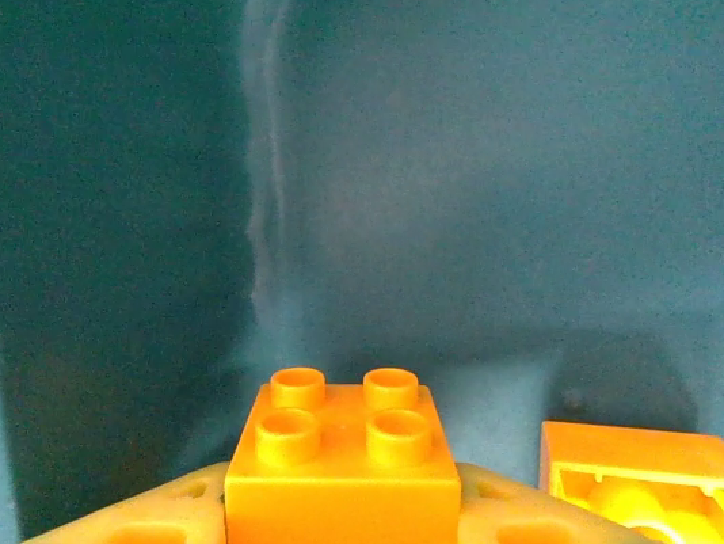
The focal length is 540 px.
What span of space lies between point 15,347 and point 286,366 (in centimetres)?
6.3

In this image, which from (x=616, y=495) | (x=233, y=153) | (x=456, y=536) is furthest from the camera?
(x=233, y=153)

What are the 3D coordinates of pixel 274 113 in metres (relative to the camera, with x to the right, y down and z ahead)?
(-0.019, -0.035, 0.119)

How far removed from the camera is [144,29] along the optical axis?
0.310 feet

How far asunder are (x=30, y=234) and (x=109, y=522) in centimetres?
4.2

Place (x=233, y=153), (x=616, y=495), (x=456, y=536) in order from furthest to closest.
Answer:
1. (x=233, y=153)
2. (x=616, y=495)
3. (x=456, y=536)

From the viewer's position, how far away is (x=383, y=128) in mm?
114

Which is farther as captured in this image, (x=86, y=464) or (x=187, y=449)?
(x=187, y=449)

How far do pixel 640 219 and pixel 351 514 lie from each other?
78 mm

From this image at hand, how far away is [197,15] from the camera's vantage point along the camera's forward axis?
0.105 m

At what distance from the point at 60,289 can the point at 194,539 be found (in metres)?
0.043

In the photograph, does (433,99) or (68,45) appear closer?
(68,45)

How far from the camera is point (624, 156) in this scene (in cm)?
10.4

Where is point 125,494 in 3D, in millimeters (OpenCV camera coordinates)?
(-42, 39, 90)

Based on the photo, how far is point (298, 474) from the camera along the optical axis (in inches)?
2.73

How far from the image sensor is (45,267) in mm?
77

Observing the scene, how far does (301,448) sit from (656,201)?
8.1 cm

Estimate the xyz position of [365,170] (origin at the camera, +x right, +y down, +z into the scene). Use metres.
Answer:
(0.001, -0.022, 0.116)

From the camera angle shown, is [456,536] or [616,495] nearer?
[456,536]

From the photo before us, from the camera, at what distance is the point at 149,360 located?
3.80 inches

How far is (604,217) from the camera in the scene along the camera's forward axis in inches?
4.18

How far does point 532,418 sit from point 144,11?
4.31 inches

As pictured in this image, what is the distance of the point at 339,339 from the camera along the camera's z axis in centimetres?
12.2
